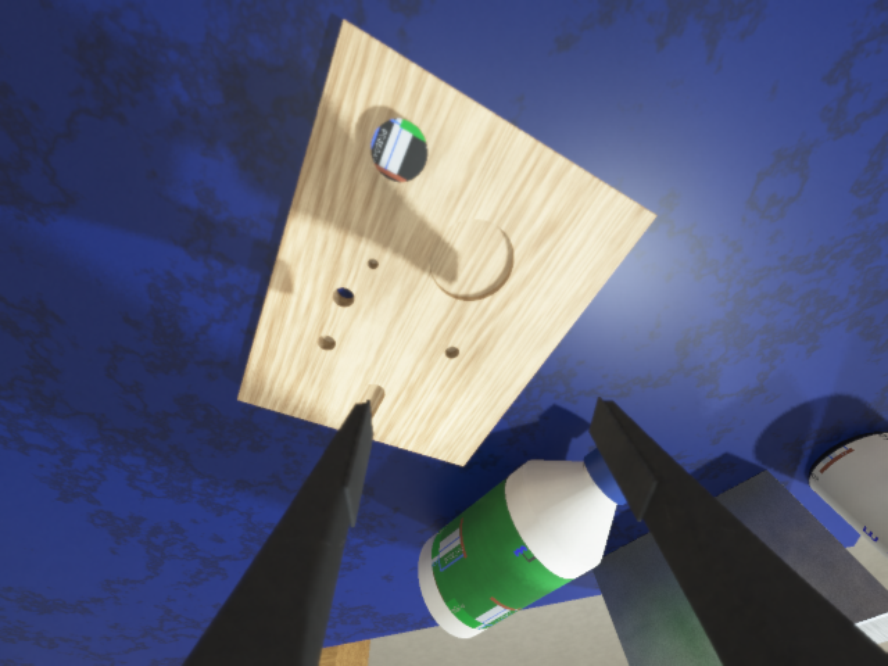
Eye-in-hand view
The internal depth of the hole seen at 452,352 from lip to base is 0.6cm.
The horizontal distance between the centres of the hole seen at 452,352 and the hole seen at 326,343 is 6.1cm.
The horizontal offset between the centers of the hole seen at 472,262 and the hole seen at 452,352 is 4.8cm.
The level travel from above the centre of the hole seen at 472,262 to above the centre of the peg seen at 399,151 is 5.2cm.
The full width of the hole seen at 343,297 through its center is 1.0cm.
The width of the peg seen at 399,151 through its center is 1.9cm.
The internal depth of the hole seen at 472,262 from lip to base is 0.4cm.
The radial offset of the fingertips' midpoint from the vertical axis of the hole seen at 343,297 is 5.5cm.
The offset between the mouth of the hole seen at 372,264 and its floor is 0.7cm.
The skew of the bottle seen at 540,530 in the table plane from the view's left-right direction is 52°.
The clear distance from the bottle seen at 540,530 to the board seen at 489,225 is 2.6cm.
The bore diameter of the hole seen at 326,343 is 0.9cm.
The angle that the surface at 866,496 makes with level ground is 90°.
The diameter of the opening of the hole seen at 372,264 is 0.5cm.
